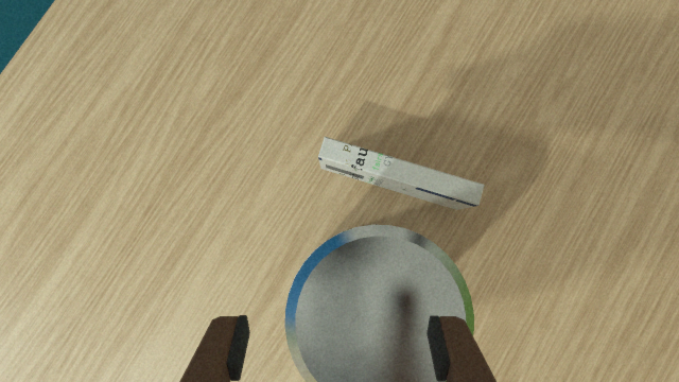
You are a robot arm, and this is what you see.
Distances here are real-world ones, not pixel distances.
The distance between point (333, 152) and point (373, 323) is 10.9 centimeters.
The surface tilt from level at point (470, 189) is 0 deg.
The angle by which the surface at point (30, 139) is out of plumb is 90 deg.
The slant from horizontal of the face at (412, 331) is 0 deg.
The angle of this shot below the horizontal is 84 deg.
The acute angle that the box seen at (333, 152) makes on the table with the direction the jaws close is 17 deg.
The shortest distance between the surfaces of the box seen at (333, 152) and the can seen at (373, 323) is 2.7 centimeters.
